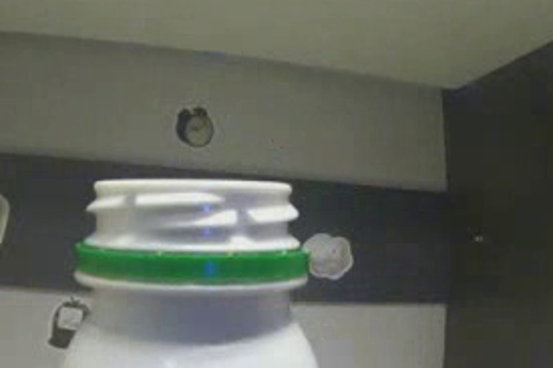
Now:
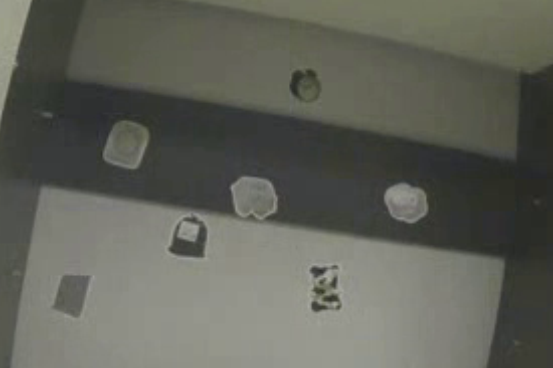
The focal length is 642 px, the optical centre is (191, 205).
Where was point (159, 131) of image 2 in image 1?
[21, 200]
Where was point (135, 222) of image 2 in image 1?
[5, 312]
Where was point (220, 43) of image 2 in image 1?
[85, 79]
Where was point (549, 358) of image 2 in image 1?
out of view
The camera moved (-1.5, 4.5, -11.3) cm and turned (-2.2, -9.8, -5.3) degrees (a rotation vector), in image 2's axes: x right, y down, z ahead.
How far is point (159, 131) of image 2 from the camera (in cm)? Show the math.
Match in image 1: (21, 200)
Lens distortion: too large to triangulate
Depth by eye: about 61.4 cm
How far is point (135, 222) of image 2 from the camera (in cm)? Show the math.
Match in image 1: (5, 312)
Lens distortion: too large to triangulate
Depth by eye: about 60.9 cm
